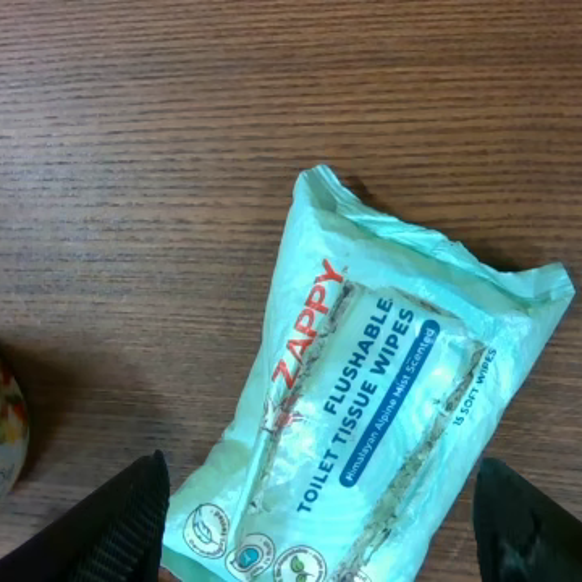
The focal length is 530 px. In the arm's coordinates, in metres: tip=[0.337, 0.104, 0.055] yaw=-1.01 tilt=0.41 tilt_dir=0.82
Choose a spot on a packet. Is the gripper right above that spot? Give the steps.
Packet: pixel (409, 332)
Going straight down, the gripper lands at: (336, 421)
Gap right in the picture ≈ 0.018 m
Gap up in the picture ≈ 0.023 m
Picture right, in the arm's axes = (cos(yaw), sin(yaw)) = (cos(-1.01), sin(-1.01)) = (0.532, -0.847)
Picture up, in the arm's axes = (-sin(yaw), cos(yaw)) = (0.847, 0.532)
Move = gap right × picture right + gap up × picture up = 0.018 × (0.532, -0.847) + 0.023 × (0.847, 0.532) = (0.029, -0.003) m
Target = tip + move = (0.337, 0.104) + (0.029, -0.003) = (0.366, 0.101) m
Length of the move = √(0.029² + (-0.003)²) = 0.029 m
Lined up (within 0.02 m)? 0.029 ≥ 0.02, so no
